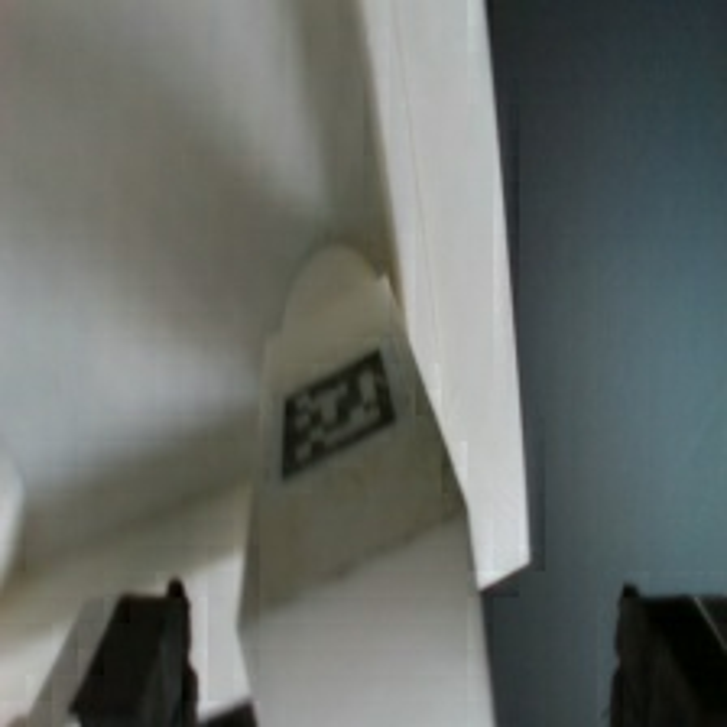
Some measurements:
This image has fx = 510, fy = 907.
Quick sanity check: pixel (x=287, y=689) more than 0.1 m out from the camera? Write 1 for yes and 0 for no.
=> 0
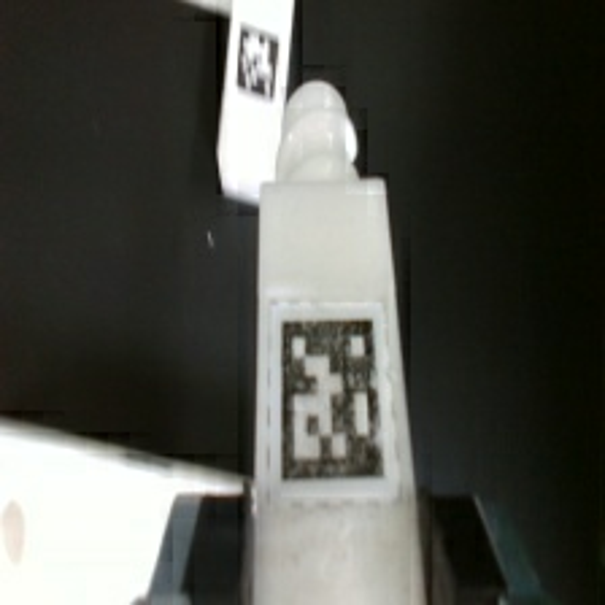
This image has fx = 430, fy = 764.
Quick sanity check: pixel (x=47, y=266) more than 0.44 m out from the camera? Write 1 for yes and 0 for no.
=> 0
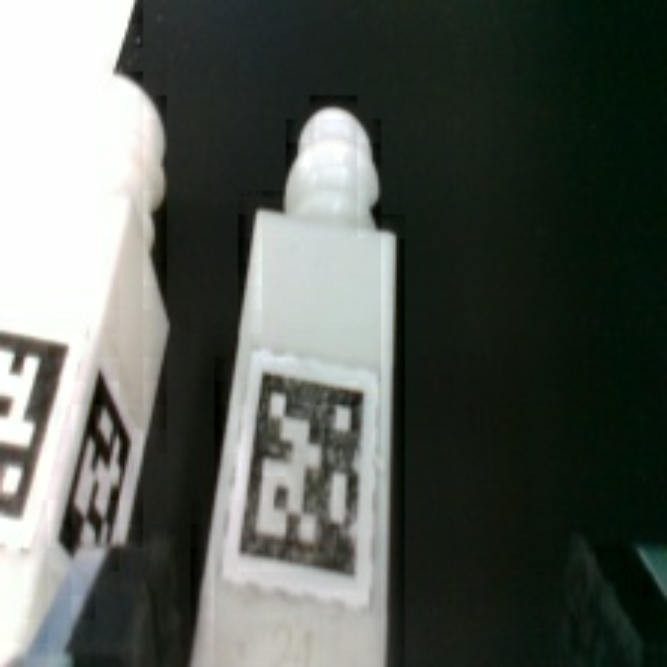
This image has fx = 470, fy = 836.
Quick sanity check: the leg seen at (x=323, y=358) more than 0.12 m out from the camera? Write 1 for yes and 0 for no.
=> 0
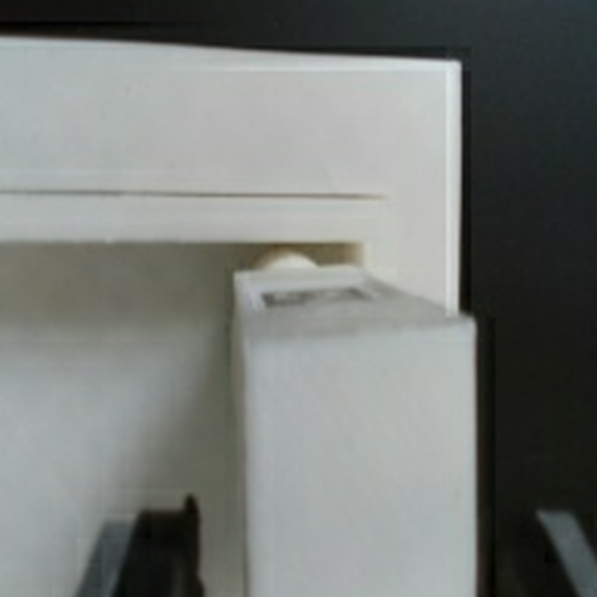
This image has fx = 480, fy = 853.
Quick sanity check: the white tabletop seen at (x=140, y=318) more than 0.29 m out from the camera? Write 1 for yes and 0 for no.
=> 0
